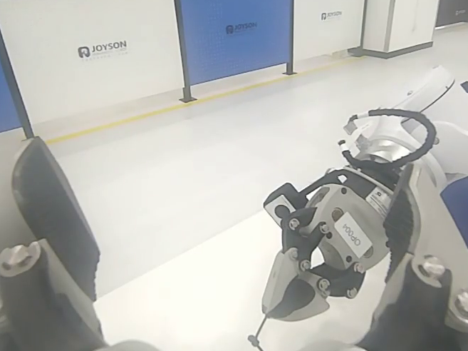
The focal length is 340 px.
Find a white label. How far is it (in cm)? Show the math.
Pixel: (346, 227)
Opposite edges: (339, 218), (366, 250)
Size in pixels = √((366 − 339)² + (250 − 218)²) = 42 px
Physical size ≈ 3.5 cm
Distance from the camera = focal length × physical size ÷ size in pixels = 340 × 3.5 ÷ 42 = 28.3 cm
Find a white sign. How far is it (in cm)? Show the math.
Pixel: (80, 52)
Opposite edges: (10, 62), (178, 39)
Size in pixels = √((178 − 10)² + (62 − 39)²) = 170 px
Physical size ≈ 138.8 cm
Distance from the camera = focal length × physical size ÷ size in pixels = 340 × 138.8 ÷ 170 = 277.6 cm
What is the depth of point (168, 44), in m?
3.173
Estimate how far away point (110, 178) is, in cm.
223.7
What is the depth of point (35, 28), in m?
2.523
